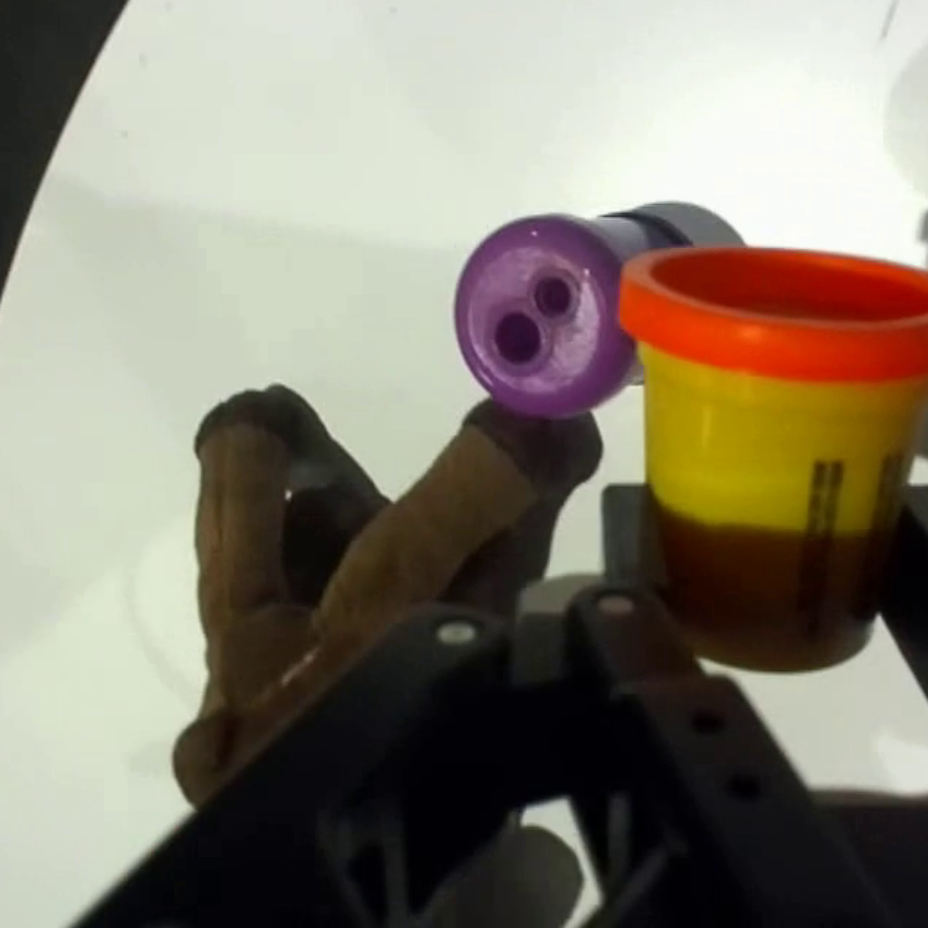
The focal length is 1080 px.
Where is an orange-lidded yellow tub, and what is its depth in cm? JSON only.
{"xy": [787, 437], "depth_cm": 14.0}
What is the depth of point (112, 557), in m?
0.389
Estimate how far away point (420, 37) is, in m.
0.299
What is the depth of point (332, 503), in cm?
32.7
